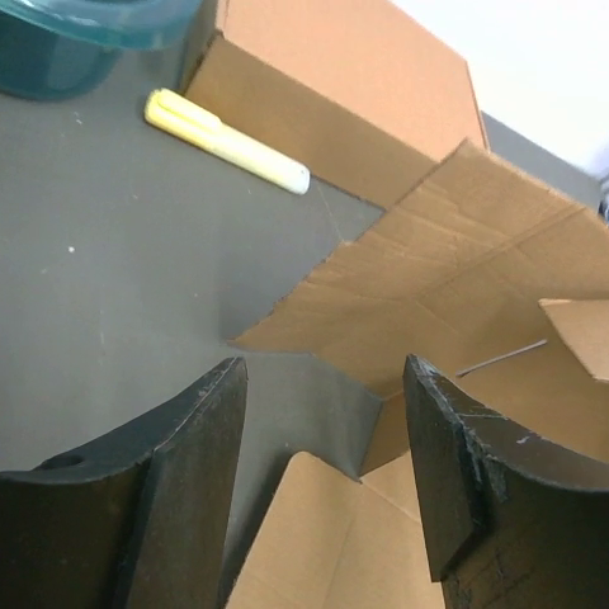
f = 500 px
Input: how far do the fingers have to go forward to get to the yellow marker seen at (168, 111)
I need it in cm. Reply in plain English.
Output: The forward offset of the yellow marker seen at (168, 111) from the gripper's fingertips along the tool axis is 20 cm.
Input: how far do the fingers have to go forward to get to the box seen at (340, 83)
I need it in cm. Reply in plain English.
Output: The forward offset of the box seen at (340, 83) from the gripper's fingertips along the tool axis is 26 cm.
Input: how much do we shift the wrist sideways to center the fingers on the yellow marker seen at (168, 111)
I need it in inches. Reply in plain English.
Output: The left-right offset of the yellow marker seen at (168, 111) with respect to the end effector is 4 in left.
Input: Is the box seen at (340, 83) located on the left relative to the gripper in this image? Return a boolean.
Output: False
